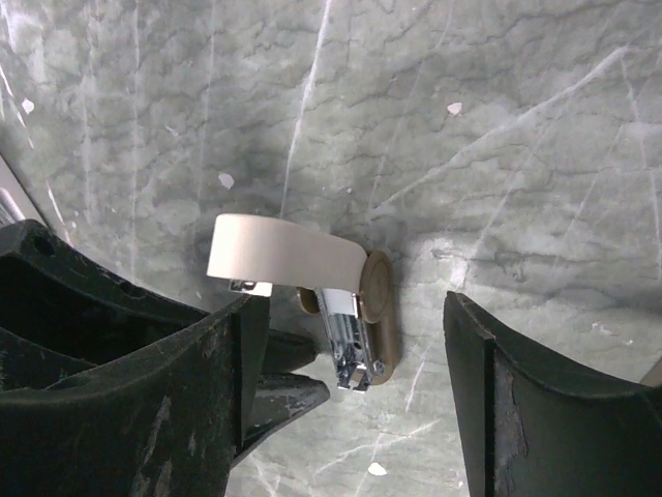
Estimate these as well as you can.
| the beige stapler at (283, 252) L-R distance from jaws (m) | 0.018 to the left |
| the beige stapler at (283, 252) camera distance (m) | 0.119 |
